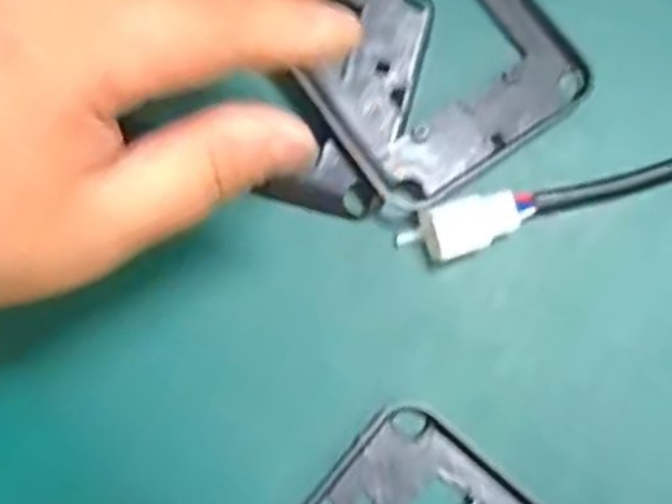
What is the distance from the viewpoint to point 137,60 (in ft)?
0.581

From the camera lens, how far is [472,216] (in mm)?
276

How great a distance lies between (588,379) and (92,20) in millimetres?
193

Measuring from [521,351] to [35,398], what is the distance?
0.160 metres

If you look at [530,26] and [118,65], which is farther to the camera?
[530,26]

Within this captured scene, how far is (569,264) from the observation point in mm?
288

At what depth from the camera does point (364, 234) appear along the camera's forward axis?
28.5 centimetres

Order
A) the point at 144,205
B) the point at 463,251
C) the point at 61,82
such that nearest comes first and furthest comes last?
the point at 61,82 → the point at 144,205 → the point at 463,251

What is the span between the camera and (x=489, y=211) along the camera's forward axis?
10.94 inches

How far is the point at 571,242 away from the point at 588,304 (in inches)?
0.84

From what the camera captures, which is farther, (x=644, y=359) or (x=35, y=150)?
(x=644, y=359)

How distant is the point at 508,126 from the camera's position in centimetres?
28.9

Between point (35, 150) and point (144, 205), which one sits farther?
point (144, 205)

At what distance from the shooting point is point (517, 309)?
0.284m

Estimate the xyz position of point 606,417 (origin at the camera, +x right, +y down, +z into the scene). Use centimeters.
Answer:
(8.6, 5.2, 28.0)

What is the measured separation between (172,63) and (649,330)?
0.185 m

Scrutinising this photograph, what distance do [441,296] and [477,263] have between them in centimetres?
1.7

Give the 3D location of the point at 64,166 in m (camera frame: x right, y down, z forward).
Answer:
(-0.058, -0.018, 0.178)

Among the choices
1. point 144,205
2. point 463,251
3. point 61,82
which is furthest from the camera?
point 463,251

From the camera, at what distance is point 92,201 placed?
188 mm

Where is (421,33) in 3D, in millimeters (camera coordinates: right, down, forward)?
(30, -77, 295)

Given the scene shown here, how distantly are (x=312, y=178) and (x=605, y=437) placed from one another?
0.125 meters

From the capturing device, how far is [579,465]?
0.276 meters
